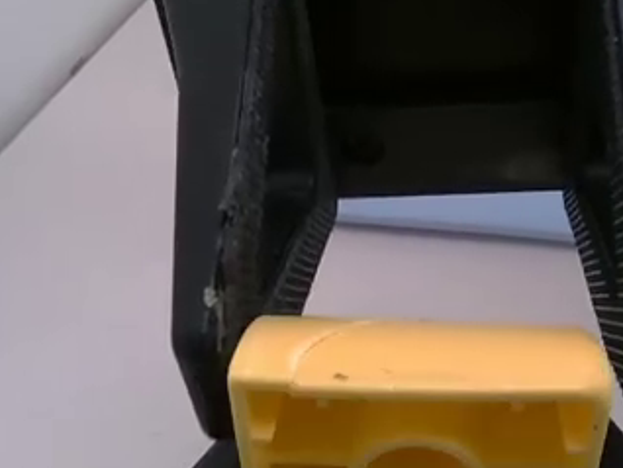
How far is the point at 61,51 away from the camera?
2.378 feet

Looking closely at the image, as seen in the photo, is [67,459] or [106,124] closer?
[67,459]

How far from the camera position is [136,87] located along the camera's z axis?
71.2 cm

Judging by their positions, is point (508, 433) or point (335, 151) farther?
point (335, 151)

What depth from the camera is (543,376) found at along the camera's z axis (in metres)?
0.06

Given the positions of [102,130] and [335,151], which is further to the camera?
[102,130]

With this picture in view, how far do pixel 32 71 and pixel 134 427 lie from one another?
0.39 m

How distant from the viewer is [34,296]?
1.639ft

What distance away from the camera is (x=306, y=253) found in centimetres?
11.0

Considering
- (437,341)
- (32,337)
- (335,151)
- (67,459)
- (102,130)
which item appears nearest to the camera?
(437,341)

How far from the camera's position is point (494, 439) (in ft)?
0.22

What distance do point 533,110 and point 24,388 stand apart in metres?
0.38

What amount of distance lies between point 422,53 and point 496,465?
0.264ft

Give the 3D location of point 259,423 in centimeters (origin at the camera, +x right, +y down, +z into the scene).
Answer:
(-0.4, 1.6, 6.9)

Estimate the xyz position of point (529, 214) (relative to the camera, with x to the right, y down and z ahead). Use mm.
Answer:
(158, -14, 541)

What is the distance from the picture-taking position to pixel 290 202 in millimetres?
114

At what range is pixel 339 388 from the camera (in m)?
0.06

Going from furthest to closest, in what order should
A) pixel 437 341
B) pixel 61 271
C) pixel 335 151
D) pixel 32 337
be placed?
pixel 61 271, pixel 32 337, pixel 335 151, pixel 437 341

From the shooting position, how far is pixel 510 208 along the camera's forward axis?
0.55 metres

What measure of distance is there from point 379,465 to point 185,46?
0.163ft

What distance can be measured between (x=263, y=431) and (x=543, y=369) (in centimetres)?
2.5

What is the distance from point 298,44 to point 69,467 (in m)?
0.34

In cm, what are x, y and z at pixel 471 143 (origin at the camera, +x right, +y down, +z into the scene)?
(3.0, -1.7, 13.9)
